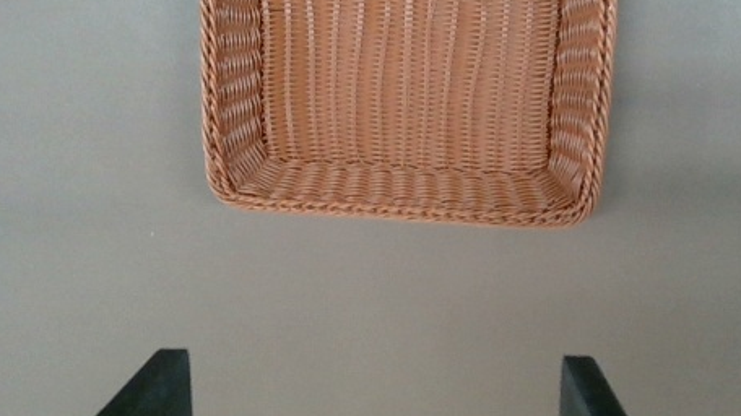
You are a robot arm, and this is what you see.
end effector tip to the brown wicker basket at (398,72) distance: 0.443 m
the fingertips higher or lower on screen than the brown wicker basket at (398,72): lower
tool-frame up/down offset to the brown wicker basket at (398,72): 0.098 m up
